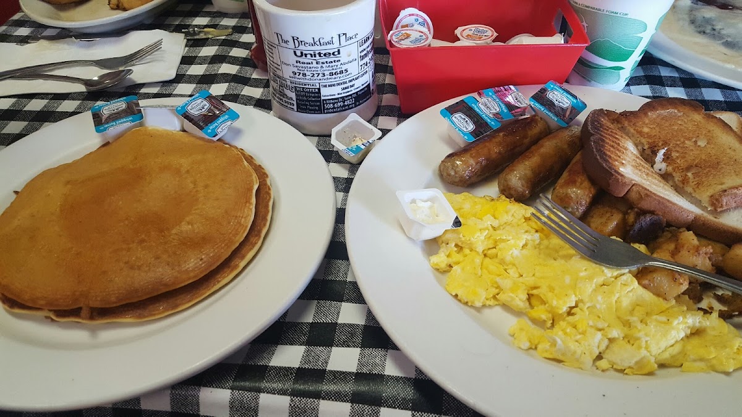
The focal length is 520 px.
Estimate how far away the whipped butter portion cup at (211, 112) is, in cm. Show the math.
Edges: (184, 102), (226, 132)
Real size ≈ 4.3 cm
Size in the image = sqrt((226 - 184)^2 + (132 - 102)^2) = 52 px
Distance from the camera = focal length * real size / size in the image = 520 * 4.3 / 52 = 43.0 cm
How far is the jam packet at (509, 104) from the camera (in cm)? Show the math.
Edges: (482, 110), (527, 99)
Real size ≈ 3.9 cm
Size in the image = sqrt((527 - 482)^2 + (110 - 99)^2) = 46 px
Distance from the camera = focal length * real size / size in the image = 520 * 3.9 / 46 = 44.1 cm
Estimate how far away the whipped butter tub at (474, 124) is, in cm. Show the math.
Edges: (454, 140), (494, 118)
Real size ≈ 3.8 cm
Size in the image = sqrt((494 - 454)^2 + (140 - 118)^2) = 46 px
Distance from the camera = focal length * real size / size in the image = 520 * 3.8 / 46 = 43.0 cm
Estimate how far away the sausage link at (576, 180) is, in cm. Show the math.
Edges: (581, 151), (550, 196)
Real size ≈ 4.1 cm
Size in the image = sqrt((581 - 550)^2 + (196 - 151)^2) = 55 px
Distance from the camera = focal length * real size / size in the image = 520 * 4.1 / 55 = 38.8 cm
